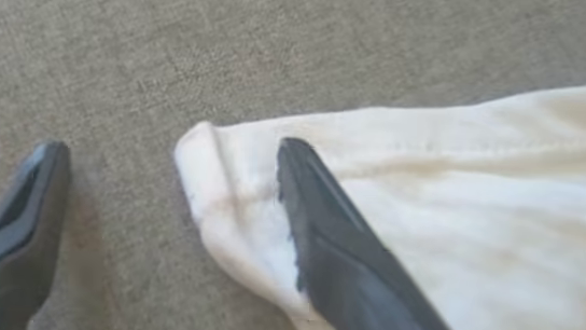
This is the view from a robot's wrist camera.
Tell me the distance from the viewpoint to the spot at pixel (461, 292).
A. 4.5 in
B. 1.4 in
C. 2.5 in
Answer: A. 4.5 in
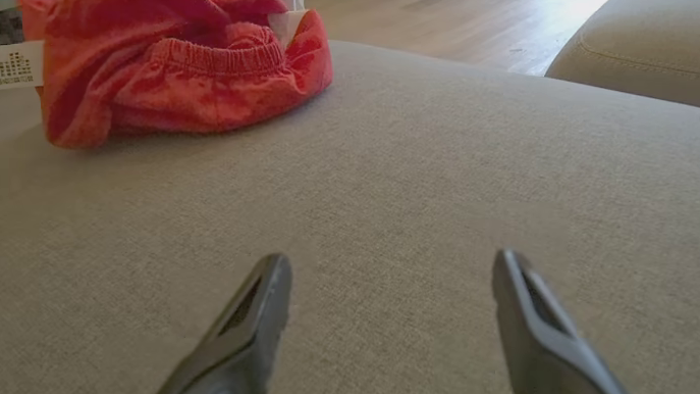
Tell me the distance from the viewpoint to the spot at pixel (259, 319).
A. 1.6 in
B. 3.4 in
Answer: B. 3.4 in
